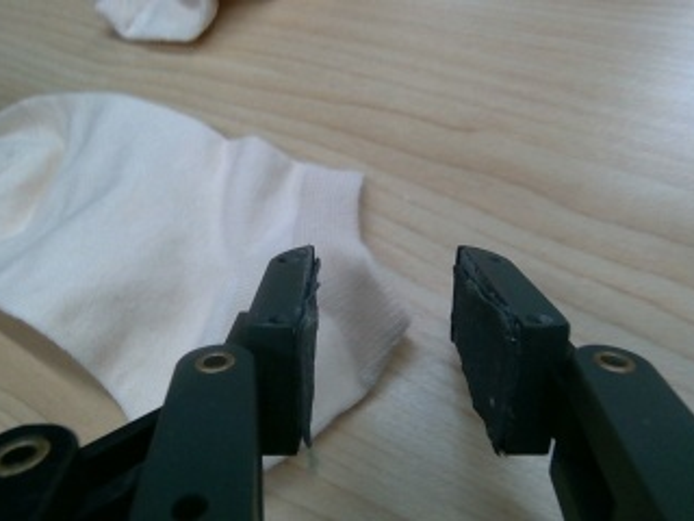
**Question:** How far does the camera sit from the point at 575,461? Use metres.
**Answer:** 0.067

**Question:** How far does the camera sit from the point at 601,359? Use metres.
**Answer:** 0.069

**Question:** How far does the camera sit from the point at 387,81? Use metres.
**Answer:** 0.173

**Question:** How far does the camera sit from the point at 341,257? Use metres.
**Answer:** 0.119

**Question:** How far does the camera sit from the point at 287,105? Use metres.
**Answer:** 0.175

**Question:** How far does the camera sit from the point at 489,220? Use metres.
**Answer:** 0.135

